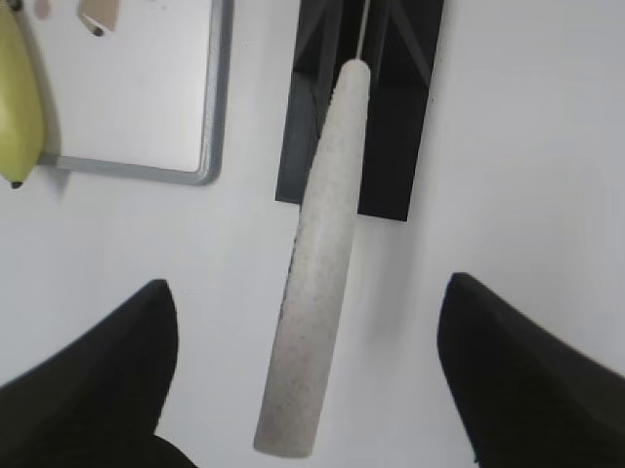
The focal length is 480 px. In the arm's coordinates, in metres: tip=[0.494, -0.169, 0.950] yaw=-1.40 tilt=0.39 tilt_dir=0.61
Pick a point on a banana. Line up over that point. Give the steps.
Banana: pixel (22, 127)
Going straight down, the gripper lands at: (322, 292)
Gap right in the picture ≈ -0.180 m
Gap up in the picture ≈ 0.063 m
Picture right, in the arm's axes = (cos(yaw), sin(yaw)) = (cos(-1.40), sin(-1.40)) = (0.170, -0.985)
Picture up, in the arm's axes = (-sin(yaw), cos(yaw)) = (0.985, 0.170)
Move = gap right * picture right + gap up * picture up = -0.180 * (0.170, -0.985) + 0.063 * (0.985, 0.170) = (0.031, 0.188) m
Goal = tip + move = (0.494, -0.169) + (0.031, 0.188) = (0.525, 0.019) m
Distance to move = sqrt(0.031^2 + 0.188^2) = 0.191 m
Lined up before moving (within 0.02 m)? 0.191 >= 0.02, so no
